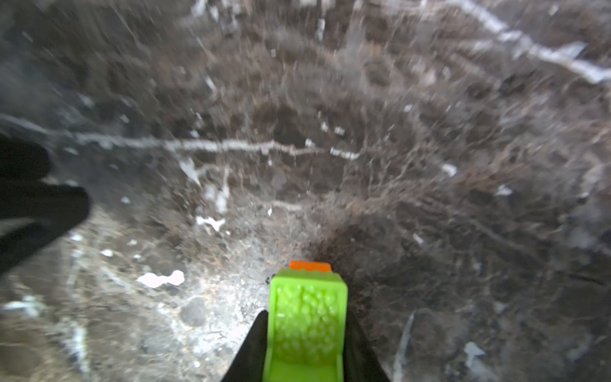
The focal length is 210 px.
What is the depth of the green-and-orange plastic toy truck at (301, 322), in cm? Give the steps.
Physical size ≈ 2.5 cm
Opposite edges: (268, 321), (345, 324)
Size in the image = √((345 - 268)² + (324 - 321)²) = 77 px
Depth = focal length · physical size / size in the image = 210 · 2.5 / 77 = 6.8 cm
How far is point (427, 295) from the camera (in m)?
0.115
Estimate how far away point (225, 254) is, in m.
0.131
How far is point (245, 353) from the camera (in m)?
0.067
